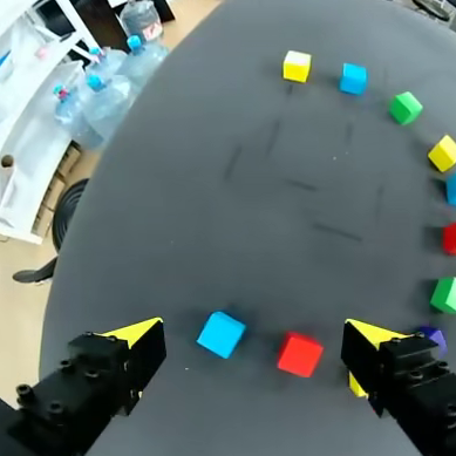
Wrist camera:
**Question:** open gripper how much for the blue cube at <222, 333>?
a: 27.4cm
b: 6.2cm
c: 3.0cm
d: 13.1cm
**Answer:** c

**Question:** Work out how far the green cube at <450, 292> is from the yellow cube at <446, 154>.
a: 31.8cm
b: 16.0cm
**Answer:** b

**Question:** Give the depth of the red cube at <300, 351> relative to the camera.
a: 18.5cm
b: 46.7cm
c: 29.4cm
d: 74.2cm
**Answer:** a

